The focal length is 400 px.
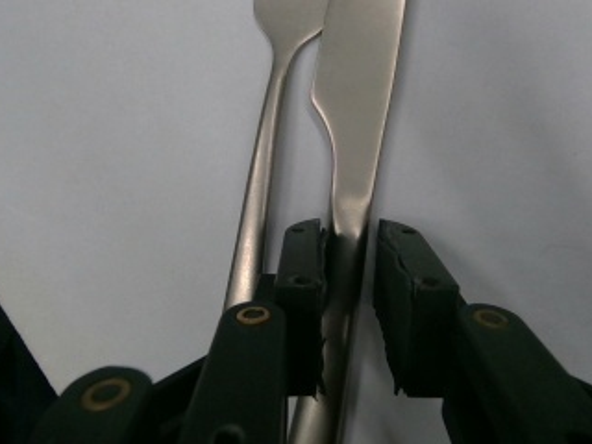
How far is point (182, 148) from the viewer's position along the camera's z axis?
11.3 centimetres

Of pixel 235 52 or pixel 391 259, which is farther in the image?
pixel 235 52

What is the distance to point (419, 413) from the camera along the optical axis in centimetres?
10.5

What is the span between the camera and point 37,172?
0.12 meters

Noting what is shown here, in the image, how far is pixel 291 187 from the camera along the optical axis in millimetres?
109

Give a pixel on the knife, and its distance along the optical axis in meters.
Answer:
[352,185], 0.106 meters

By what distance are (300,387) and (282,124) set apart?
0.07 metres

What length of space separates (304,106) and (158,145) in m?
0.04

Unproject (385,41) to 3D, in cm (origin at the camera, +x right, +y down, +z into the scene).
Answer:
(2.4, -4.8, 10.5)

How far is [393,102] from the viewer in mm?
105

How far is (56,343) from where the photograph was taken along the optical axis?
0.389 feet

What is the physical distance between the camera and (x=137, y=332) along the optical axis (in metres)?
0.12

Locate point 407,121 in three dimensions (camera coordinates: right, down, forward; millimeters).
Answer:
(30, -27, 105)

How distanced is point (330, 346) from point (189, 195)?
2.20 inches

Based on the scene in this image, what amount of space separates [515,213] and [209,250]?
82 millimetres

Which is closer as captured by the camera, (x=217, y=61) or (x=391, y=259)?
(x=391, y=259)

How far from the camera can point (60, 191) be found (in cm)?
11.8
